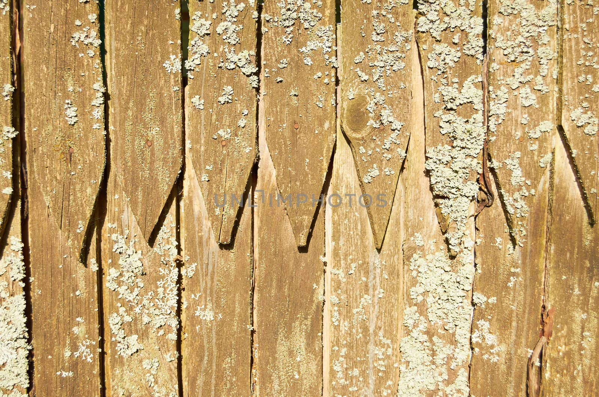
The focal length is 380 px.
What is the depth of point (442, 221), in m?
0.472
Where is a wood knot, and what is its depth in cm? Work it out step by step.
Pixel: (356, 117)
Edges: (353, 137), (360, 94)
Size in the image = √((360 - 353)² + (137 - 94)²) = 44 px
Physical size ≈ 5.3 cm
Distance from the camera = focal length × physical size / size in the image = 380 × 5.3 / 44 = 45.8 cm
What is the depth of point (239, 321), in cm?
49.0
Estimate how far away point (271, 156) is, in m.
0.471
